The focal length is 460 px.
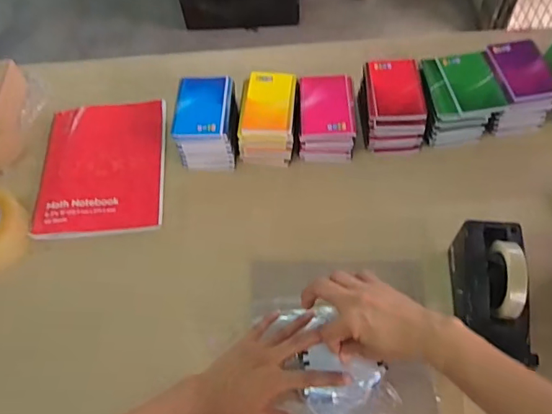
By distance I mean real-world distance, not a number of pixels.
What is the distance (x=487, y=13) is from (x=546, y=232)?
6.814ft

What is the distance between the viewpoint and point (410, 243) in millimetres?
786

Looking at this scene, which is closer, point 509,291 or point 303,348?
point 303,348

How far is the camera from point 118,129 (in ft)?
2.980

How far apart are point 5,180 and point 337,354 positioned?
2.407 feet

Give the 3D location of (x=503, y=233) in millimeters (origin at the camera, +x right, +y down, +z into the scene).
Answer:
(317, 37, 651)

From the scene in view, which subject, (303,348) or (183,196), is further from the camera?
(183,196)

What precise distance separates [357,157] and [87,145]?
20.18 inches

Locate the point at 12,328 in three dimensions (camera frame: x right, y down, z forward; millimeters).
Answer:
(-409, 189, 717)

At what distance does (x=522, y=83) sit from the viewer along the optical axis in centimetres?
81.6

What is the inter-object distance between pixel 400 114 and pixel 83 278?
58.7cm

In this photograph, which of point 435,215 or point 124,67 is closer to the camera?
point 435,215

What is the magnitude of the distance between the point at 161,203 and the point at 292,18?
6.990 feet

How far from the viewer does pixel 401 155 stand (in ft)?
2.782

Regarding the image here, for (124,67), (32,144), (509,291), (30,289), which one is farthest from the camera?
(124,67)

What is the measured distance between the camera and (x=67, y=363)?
69.2cm

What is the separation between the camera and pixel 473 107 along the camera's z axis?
2.521 ft

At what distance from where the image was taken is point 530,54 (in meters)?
0.836

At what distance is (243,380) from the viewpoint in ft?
1.684

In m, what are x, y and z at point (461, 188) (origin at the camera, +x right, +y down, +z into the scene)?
(0.323, -0.032, 0.813)

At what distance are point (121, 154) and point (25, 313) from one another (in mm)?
321

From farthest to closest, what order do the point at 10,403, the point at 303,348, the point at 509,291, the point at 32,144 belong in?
the point at 32,144 → the point at 10,403 → the point at 509,291 → the point at 303,348

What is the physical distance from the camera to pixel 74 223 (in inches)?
31.12
